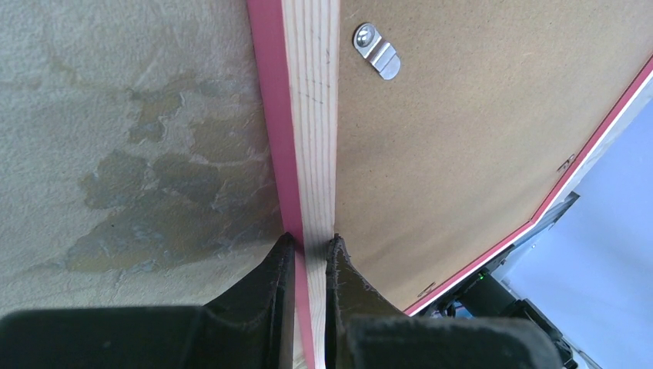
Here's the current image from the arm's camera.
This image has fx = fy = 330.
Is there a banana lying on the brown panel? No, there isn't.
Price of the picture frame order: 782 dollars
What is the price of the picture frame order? The picture frame order costs 782 dollars.
From this vantage point, how far off is the surface at (400, 148)? Use millimeters. about 139 mm
depth check: the surface at (152, 117) vs the surface at (548, 194), which is farther the surface at (548, 194)
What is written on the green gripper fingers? The gripper fingers are black, not green.
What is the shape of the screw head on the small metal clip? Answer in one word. Round
Of the two, the spot at (462, 115) and the metal turn clip at (376, 52), which is closest to the camera? the metal turn clip
